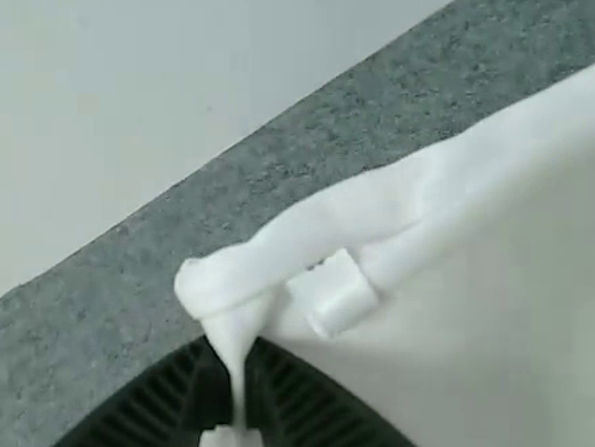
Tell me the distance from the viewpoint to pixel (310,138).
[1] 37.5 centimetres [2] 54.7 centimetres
1
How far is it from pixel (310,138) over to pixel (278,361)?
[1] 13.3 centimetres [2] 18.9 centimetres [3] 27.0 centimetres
3
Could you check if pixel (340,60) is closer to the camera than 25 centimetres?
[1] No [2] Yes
1
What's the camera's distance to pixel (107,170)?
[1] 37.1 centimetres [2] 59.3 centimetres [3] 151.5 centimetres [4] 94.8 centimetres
1
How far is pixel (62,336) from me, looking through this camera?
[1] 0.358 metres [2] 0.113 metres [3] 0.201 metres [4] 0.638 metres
1
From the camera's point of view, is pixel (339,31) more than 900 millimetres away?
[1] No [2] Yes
1
